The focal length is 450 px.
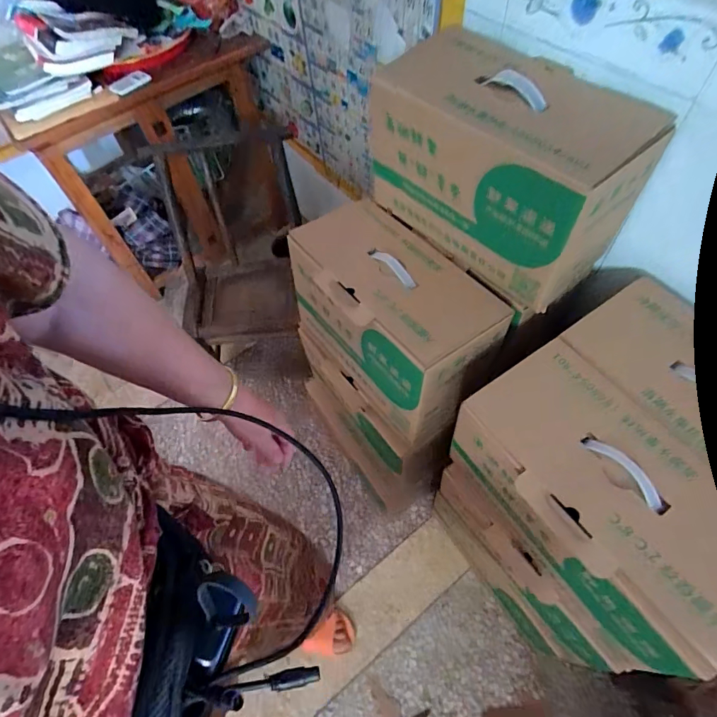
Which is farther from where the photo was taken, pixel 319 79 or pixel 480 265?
pixel 319 79

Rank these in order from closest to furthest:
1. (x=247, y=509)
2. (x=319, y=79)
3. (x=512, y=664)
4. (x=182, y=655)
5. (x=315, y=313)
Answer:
(x=182, y=655) → (x=247, y=509) → (x=315, y=313) → (x=512, y=664) → (x=319, y=79)

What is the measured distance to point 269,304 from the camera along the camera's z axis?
4.180 feet

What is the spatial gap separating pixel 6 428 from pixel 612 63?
73.6 centimetres

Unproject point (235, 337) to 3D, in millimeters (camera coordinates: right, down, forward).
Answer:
(-351, -60, 1281)

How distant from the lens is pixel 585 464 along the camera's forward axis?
55.5 centimetres

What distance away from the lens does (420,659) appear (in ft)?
3.46

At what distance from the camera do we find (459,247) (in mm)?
707

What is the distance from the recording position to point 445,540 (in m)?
1.17

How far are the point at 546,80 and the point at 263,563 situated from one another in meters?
0.76

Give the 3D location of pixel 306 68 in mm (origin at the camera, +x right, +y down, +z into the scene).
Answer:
(-134, -746, 1153)

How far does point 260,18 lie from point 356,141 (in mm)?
434

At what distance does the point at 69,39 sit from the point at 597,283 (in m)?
1.33

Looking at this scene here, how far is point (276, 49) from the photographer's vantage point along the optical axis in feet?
4.07

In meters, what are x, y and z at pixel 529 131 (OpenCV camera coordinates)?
(0.213, -0.284, 0.559)

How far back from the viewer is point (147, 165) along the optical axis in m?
1.62

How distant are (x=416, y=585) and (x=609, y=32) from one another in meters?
1.15

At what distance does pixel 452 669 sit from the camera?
3.414 ft

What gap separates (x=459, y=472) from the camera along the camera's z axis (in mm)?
779

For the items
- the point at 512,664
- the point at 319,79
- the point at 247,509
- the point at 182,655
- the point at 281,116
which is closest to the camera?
the point at 182,655

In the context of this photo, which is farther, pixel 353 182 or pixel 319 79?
pixel 353 182

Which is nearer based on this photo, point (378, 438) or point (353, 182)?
point (378, 438)

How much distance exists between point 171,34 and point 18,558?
1.52 metres
